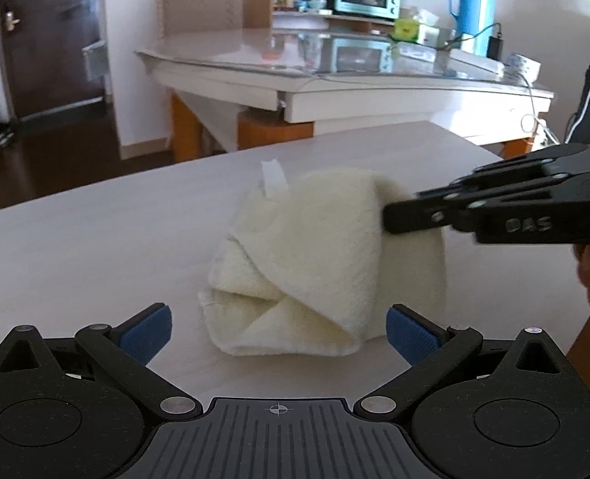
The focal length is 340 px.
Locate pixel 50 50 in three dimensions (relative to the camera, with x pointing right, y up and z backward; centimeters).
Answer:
(-224.0, 173.2, -217.5)

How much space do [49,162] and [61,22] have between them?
5.224ft

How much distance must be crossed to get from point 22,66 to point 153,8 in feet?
6.62

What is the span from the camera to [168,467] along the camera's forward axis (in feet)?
0.14

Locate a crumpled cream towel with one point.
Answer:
[323,251]

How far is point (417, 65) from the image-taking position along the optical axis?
1.819 feet

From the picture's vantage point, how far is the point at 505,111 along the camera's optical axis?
663 mm

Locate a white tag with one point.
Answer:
(275, 178)

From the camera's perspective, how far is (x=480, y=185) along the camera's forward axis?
18.8cm

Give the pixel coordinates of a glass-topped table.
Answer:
(345, 74)

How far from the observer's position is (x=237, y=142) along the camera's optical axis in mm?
501

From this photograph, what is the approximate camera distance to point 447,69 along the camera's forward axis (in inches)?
23.09

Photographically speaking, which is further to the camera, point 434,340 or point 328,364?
point 328,364

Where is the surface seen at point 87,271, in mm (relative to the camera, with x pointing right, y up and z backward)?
(-161, -27, -231)

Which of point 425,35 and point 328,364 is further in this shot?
point 425,35

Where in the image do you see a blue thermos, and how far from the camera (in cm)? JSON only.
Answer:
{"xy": [473, 1], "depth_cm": 76.9}

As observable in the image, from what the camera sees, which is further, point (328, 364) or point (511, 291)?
point (511, 291)

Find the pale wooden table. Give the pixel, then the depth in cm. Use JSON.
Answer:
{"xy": [49, 251], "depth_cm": 24.3}

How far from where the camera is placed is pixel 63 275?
224mm

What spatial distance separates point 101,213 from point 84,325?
0.14 m

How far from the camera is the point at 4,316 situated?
18.1cm

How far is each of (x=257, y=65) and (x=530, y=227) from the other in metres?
0.39
